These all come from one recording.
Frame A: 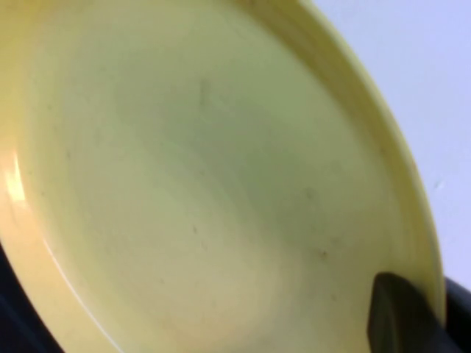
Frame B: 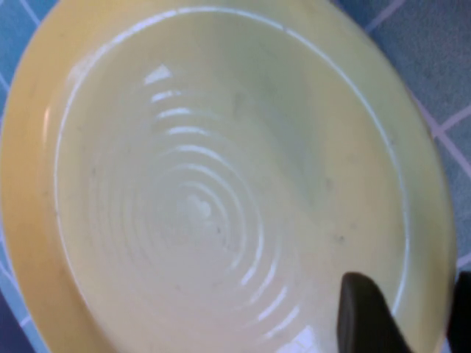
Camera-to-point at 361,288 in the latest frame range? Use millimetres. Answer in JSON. {"value_mm": 101}
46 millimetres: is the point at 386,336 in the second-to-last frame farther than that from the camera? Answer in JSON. {"value": true}
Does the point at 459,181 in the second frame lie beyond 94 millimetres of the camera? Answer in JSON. {"value": true}
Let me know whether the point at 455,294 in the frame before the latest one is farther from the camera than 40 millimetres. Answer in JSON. {"value": true}
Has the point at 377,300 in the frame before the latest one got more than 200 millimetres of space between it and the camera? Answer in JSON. {"value": false}
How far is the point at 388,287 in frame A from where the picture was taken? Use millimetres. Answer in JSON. {"value_mm": 103}
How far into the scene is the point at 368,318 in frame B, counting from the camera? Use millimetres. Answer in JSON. {"value_mm": 89}
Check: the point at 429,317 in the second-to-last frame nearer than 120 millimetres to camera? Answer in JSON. {"value": true}
